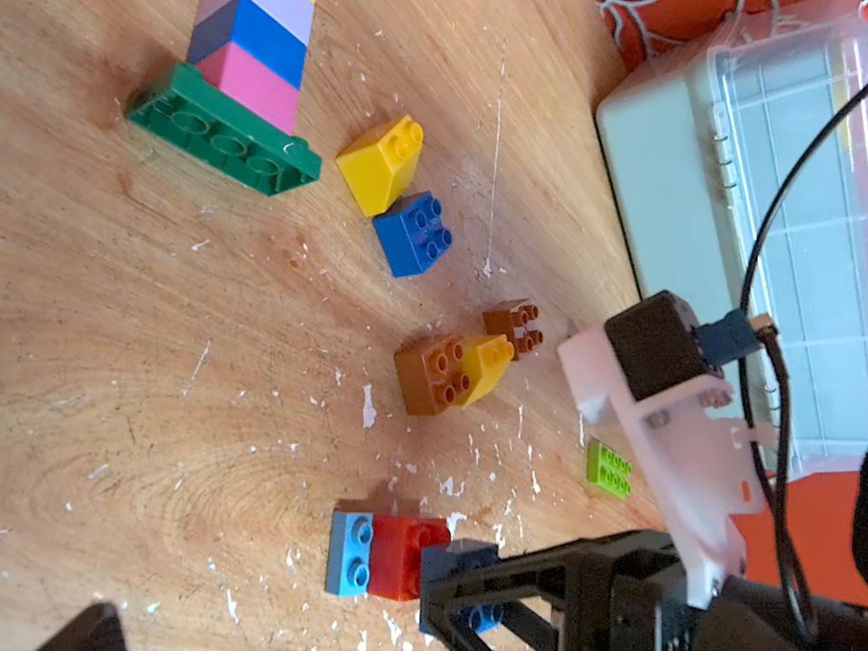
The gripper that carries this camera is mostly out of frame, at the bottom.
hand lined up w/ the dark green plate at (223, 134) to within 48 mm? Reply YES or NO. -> NO
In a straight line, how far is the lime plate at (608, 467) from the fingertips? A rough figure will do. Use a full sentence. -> The distance from the fingertips to the lime plate at (608, 467) is 429 mm.
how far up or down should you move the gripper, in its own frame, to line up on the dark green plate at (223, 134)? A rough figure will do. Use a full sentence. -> The gripper's vertical error to the dark green plate at (223, 134), expressed in its own frame, is 44 mm up.
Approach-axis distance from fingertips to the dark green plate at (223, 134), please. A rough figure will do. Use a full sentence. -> The approach depth from the fingertips to the dark green plate at (223, 134) is about 149 mm.
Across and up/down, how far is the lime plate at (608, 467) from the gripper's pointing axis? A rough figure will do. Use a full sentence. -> The in-plane displacement from the gripper axis to the lime plate at (608, 467) amounts to 168 mm right and 245 mm down.
